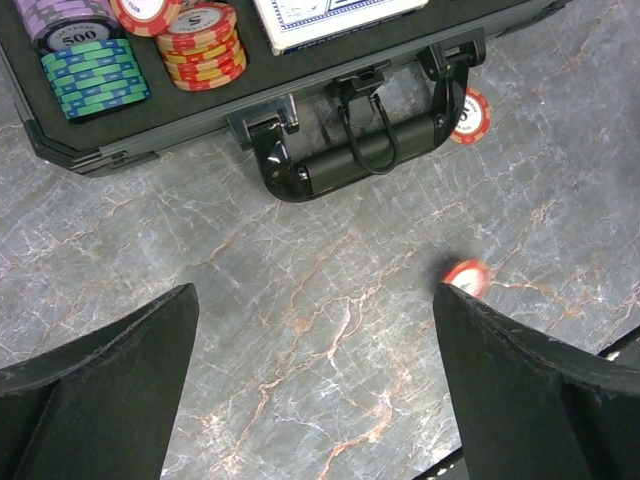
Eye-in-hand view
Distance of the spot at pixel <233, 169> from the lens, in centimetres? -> Maybe 26.7 cm.
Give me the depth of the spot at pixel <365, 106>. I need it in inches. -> About 10.1 in.
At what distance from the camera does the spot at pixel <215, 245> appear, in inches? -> 10.5 in from the camera.
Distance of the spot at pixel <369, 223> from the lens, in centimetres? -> I'd estimate 28.8 cm.
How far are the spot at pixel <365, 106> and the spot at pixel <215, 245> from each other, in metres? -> Somewhere around 0.123 m.
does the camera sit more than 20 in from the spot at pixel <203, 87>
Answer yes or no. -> No.
